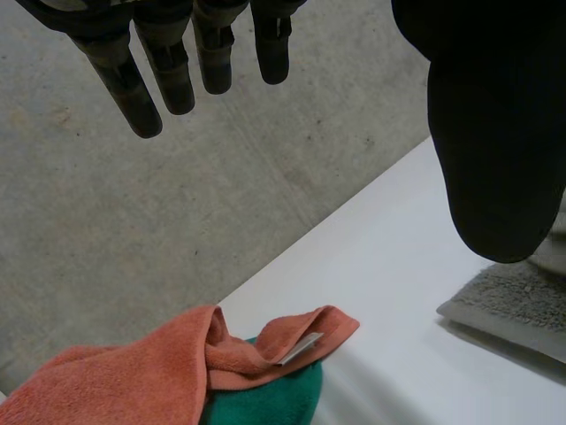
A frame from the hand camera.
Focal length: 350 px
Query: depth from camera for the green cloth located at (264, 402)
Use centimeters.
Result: 26.9
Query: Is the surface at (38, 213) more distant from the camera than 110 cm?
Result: no
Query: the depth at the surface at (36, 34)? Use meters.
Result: 0.540
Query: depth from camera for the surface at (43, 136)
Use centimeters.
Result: 54.7
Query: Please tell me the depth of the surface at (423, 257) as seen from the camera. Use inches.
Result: 14.5
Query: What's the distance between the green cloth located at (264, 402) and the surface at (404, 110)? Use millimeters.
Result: 687
